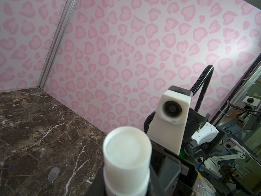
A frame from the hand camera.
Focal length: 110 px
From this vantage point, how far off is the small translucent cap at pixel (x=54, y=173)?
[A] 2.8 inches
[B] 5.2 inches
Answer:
[A]
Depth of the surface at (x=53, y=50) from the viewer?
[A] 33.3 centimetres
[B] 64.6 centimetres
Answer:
[B]
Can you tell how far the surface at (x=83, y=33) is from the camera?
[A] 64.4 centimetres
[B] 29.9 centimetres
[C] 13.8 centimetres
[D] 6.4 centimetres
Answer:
[A]
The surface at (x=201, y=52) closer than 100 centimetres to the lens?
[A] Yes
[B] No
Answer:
[A]
